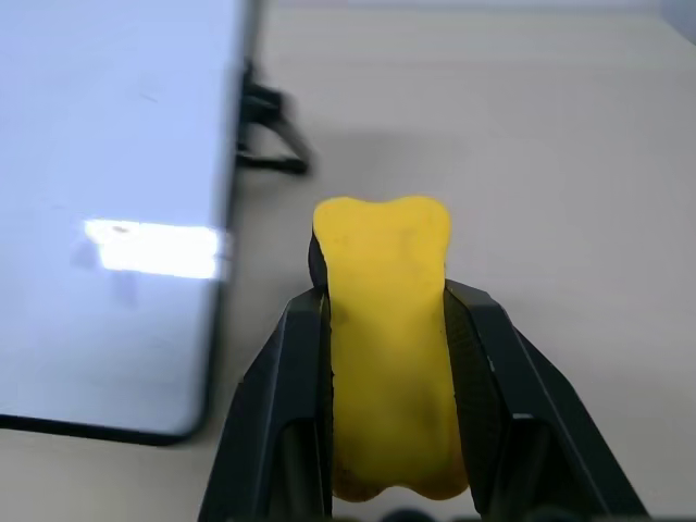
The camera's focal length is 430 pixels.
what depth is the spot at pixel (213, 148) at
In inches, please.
approximately 6.4 inches

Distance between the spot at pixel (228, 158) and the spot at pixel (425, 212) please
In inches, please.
approximately 3.6 inches

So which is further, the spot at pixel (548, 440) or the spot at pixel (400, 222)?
the spot at pixel (400, 222)

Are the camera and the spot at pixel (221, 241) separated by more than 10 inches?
no

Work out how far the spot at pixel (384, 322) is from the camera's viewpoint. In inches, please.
approximately 3.6 inches

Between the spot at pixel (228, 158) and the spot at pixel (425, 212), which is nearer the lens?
the spot at pixel (425, 212)

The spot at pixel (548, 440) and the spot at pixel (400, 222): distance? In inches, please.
approximately 2.2 inches

